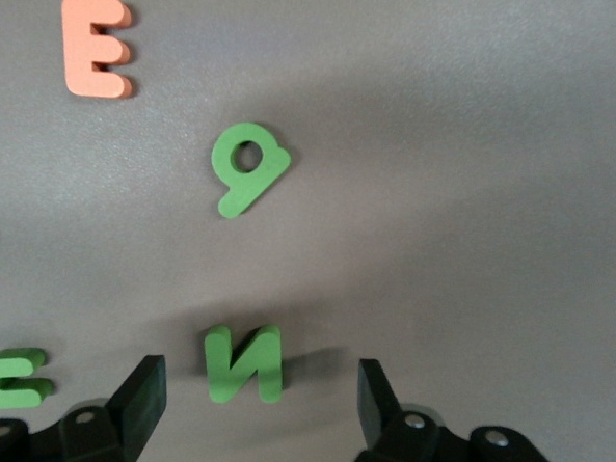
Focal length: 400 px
1. To push the orange letter at (x=90, y=50) toward the green n-shaped letter at (x=229, y=373), which side of the orange letter at (x=90, y=50) does my hand go on, left or right, from the camera's view?
left
2. Starting at the orange letter at (x=90, y=50) in the picture, which horizontal direction leads toward the green n-shaped letter at (x=229, y=373), right or left?
right
3. If the photo is cropped starting at the lower edge, would the green n-shaped letter at (x=229, y=373) be removed before the orange letter at (x=90, y=50)?
yes
4. If this photo were flipped upside down, would the green n-shaped letter at (x=229, y=373) appear above the orange letter at (x=90, y=50)?
yes
